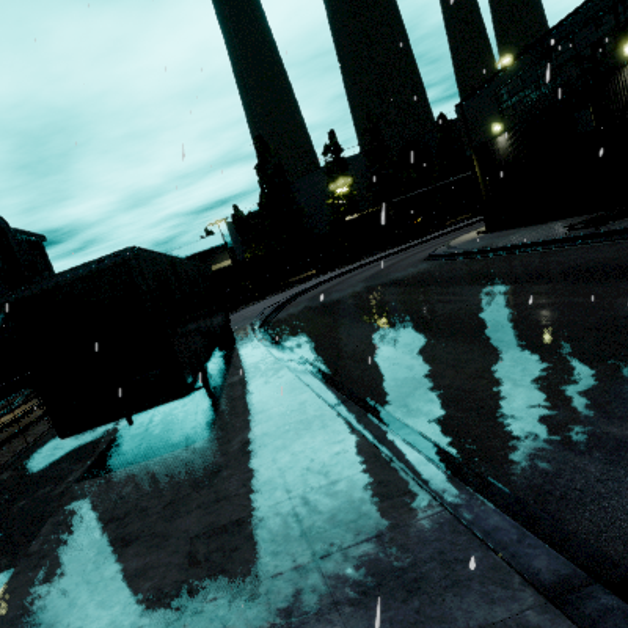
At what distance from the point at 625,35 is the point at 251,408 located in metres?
20.2

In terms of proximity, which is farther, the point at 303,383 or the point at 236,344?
the point at 236,344

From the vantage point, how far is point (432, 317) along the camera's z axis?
14.8 metres

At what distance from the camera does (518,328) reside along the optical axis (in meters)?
10.8

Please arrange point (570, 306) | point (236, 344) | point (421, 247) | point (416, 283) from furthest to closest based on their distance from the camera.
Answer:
point (421, 247) → point (416, 283) → point (236, 344) → point (570, 306)

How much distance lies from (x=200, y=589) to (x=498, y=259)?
20410mm

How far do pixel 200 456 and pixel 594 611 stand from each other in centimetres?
630

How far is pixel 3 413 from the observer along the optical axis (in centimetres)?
2410

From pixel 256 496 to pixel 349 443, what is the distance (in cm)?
151

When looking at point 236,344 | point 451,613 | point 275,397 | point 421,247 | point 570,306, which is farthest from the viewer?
point 421,247

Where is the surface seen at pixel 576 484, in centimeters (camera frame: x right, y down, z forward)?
(242, 162, 488)

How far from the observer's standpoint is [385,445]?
6312 millimetres

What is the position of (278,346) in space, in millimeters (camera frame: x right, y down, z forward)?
(-1366, 1262, 18532)

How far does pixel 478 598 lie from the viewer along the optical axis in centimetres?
339

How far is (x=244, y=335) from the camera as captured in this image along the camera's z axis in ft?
79.4

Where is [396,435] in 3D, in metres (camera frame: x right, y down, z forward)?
(1.03, 1.59, 6.50)

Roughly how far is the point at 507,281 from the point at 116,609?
48.9ft

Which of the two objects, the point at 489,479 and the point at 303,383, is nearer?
the point at 489,479

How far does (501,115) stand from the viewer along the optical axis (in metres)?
29.4

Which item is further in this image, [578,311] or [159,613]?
[578,311]

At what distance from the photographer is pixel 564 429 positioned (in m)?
6.02

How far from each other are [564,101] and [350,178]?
45868 millimetres

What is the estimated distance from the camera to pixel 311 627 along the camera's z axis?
3501 millimetres
